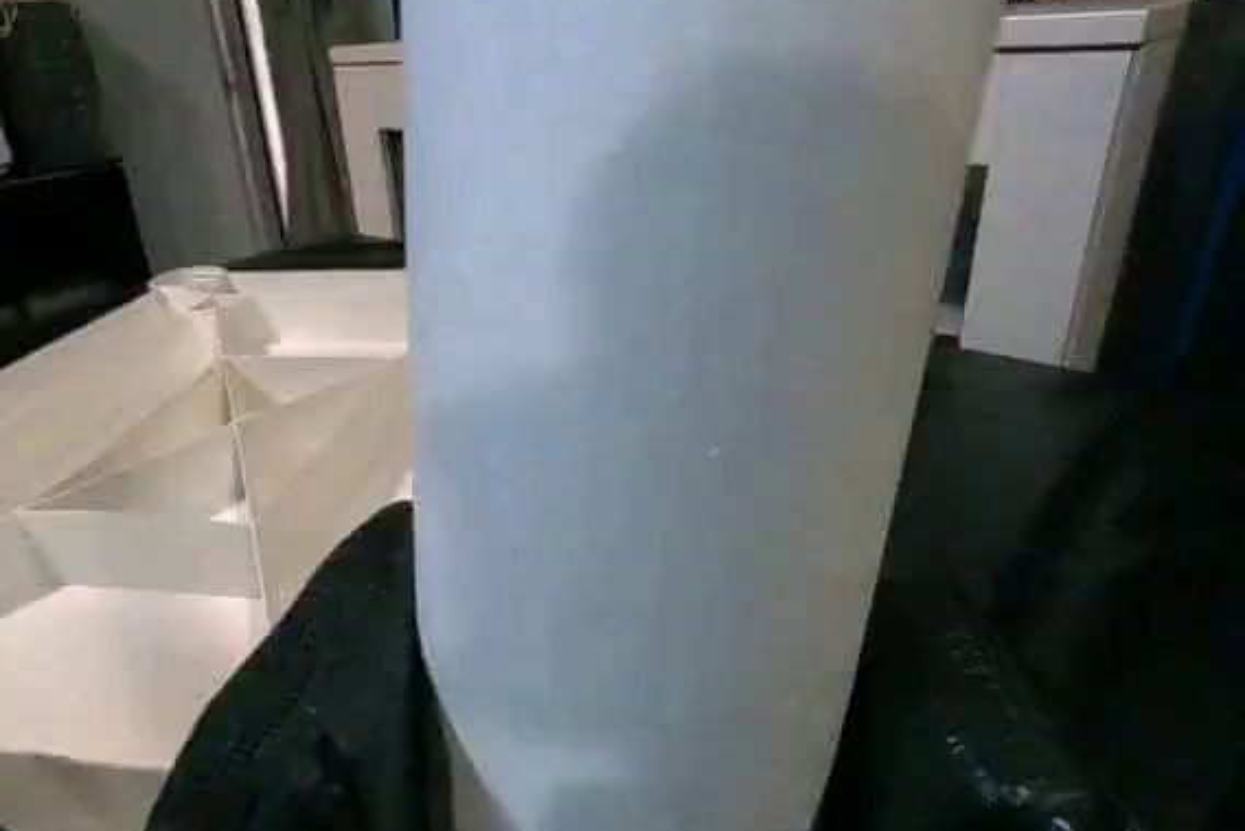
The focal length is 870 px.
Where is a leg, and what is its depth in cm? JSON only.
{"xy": [676, 373], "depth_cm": 5.5}
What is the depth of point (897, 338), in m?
0.058
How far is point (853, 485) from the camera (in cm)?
6.2
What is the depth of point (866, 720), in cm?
7.5
